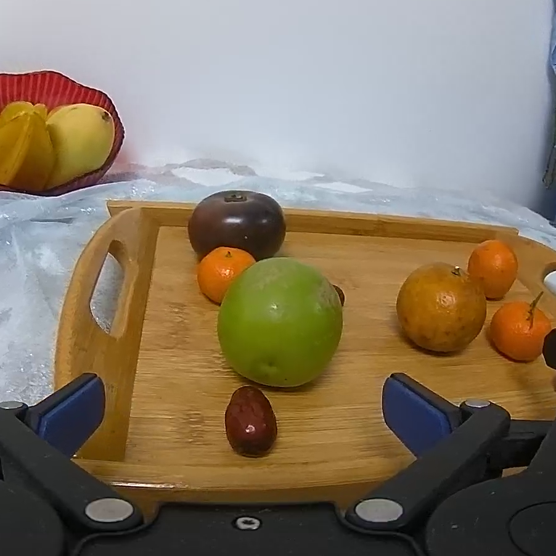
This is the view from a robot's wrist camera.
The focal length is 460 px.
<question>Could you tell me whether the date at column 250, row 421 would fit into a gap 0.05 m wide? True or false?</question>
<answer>true</answer>
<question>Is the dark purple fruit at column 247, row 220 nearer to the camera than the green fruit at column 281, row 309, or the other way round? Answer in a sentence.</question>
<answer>The nearer to the camera, of the green fruit at column 281, row 309 and the dark purple fruit at column 247, row 220, is the green fruit.</answer>
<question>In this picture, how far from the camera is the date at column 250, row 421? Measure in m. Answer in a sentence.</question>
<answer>The date at column 250, row 421 is at a depth of 0.174 m.</answer>
